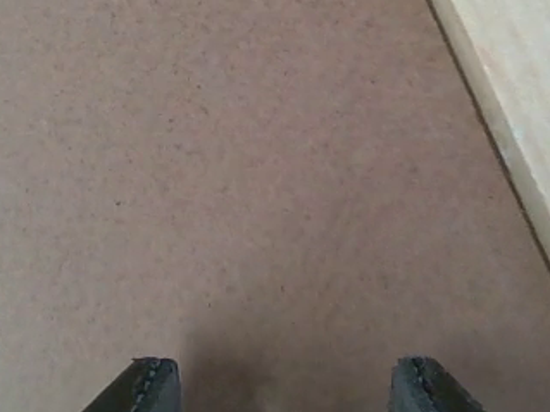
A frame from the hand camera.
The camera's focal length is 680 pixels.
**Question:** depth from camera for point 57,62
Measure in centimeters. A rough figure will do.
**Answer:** 11 cm

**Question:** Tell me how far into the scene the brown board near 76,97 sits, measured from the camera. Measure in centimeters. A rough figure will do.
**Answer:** 11 cm

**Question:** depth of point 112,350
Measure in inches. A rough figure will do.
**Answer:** 4 in

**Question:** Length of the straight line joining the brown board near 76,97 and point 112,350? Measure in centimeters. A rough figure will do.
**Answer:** 4 cm

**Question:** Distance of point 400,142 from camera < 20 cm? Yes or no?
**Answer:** yes

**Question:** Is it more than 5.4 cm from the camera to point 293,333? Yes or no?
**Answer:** yes

